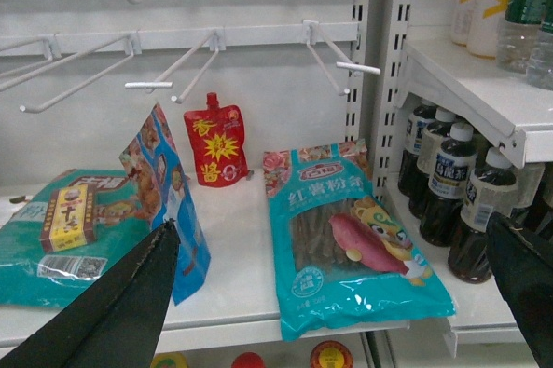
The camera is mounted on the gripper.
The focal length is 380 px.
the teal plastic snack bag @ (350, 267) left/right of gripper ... right
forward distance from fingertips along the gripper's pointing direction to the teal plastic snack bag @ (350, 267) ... 25.0 centimetres
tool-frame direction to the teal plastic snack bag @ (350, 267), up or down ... down
